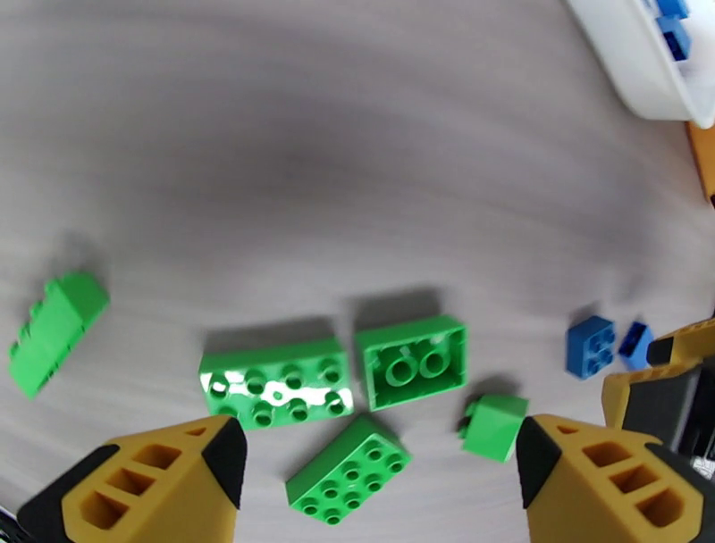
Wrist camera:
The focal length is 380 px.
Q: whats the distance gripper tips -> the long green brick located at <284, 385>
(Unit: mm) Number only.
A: 64
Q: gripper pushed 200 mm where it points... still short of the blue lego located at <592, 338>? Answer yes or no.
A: No
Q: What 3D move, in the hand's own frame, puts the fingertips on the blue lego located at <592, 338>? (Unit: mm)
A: right by 138 / down by 51 / forward by 100
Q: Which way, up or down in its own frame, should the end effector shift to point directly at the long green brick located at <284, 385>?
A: down
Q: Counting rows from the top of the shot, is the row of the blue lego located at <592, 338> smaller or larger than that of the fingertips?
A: Smaller
